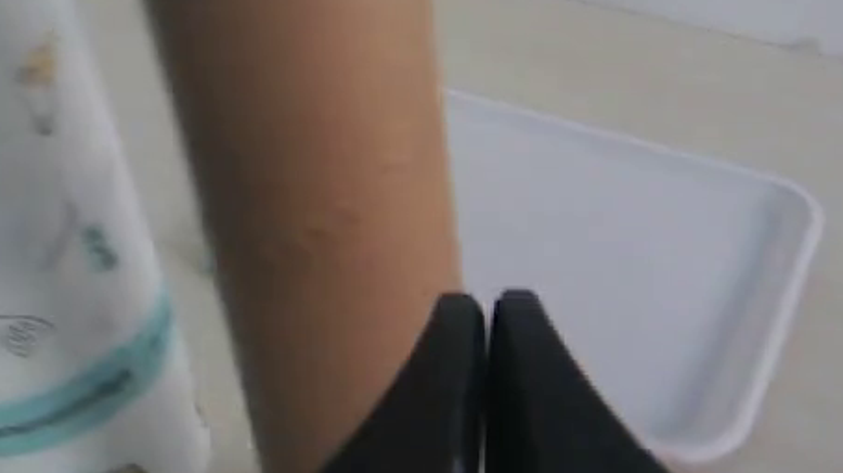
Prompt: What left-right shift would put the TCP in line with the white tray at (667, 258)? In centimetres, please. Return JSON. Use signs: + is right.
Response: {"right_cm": 8.6}

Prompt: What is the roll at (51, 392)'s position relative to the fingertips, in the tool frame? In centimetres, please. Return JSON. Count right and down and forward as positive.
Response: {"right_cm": -12.9, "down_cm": 10.0, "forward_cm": 12.7}

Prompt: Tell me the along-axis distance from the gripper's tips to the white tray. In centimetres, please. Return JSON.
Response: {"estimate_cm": 28.9}

